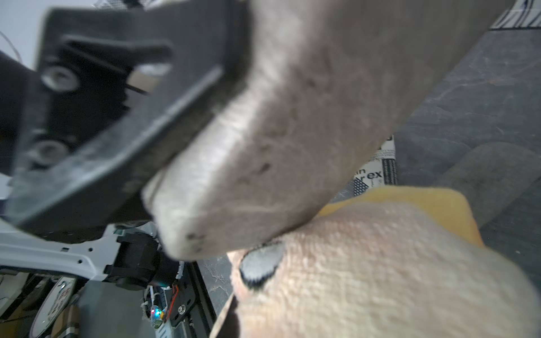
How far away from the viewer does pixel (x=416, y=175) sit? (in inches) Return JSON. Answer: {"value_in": 12}
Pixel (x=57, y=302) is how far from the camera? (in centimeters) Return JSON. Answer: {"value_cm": 65}
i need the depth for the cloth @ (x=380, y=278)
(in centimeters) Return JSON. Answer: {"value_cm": 5}
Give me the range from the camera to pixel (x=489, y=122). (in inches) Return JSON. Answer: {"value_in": 11}
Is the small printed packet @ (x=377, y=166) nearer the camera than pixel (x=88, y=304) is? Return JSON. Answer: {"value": true}
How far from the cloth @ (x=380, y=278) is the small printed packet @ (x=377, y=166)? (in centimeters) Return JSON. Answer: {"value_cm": 29}
